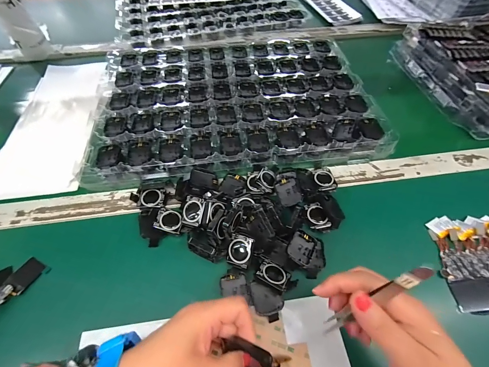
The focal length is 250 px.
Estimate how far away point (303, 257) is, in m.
0.30
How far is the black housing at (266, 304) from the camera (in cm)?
28.2
